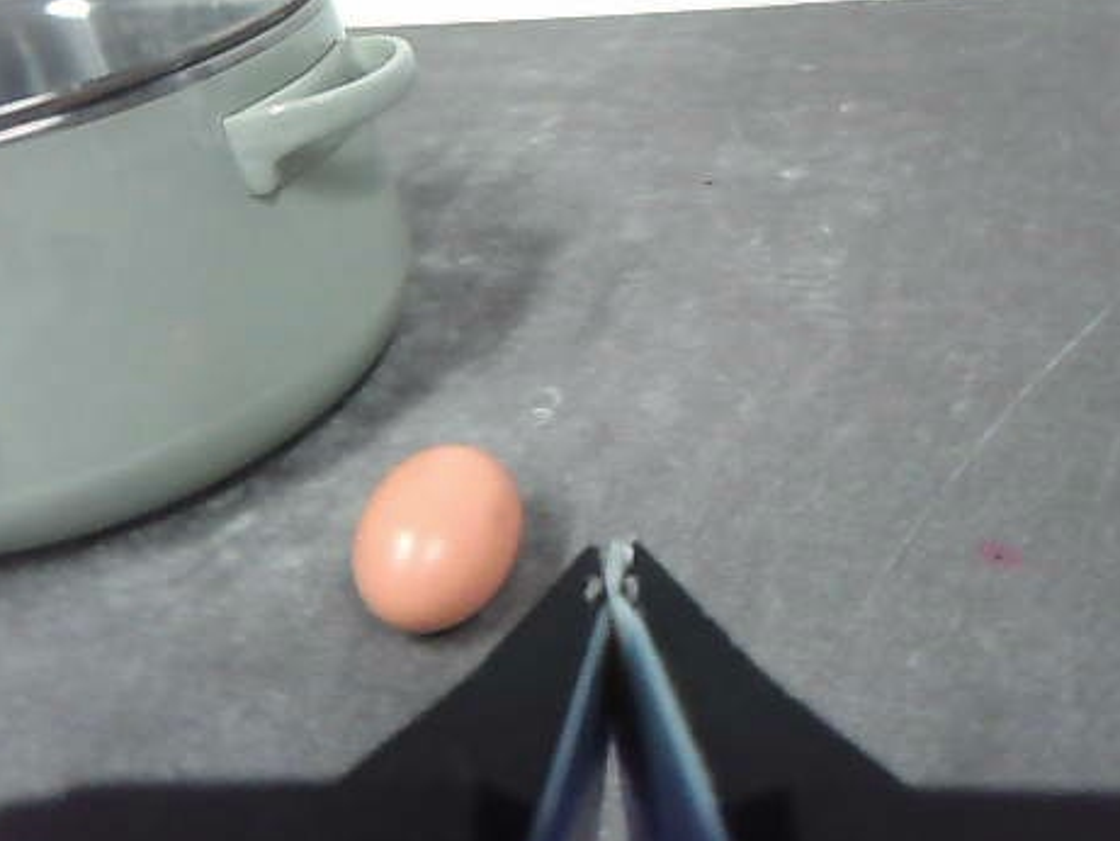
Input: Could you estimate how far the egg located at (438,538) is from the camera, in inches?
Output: Approx. 11.2 inches
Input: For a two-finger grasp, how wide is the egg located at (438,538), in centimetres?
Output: Approx. 4.3 centimetres
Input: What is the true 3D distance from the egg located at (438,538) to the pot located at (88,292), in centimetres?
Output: Approx. 11.7 centimetres
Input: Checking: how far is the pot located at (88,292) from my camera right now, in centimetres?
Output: Approx. 29.8 centimetres
